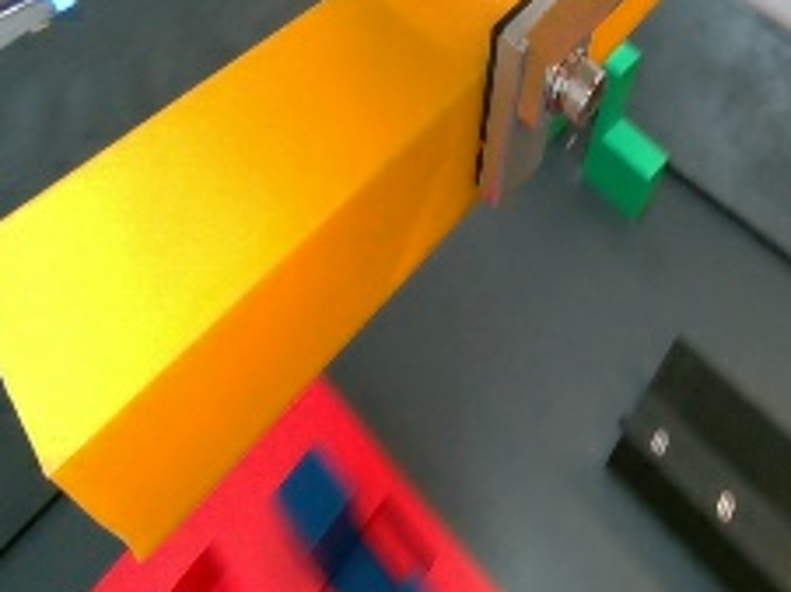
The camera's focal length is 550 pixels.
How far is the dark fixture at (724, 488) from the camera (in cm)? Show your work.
Real size ≈ 9.1 cm
Opposite edges: (680, 534), (781, 432)
Size in the image = √((781 - 680)² + (534 - 432)²) = 144 px
Distance from the camera = focal length · real size / size in the image = 550 · 9.1 / 144 = 34.8 cm
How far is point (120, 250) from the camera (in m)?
0.10
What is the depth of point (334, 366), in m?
0.43
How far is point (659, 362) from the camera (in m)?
0.44
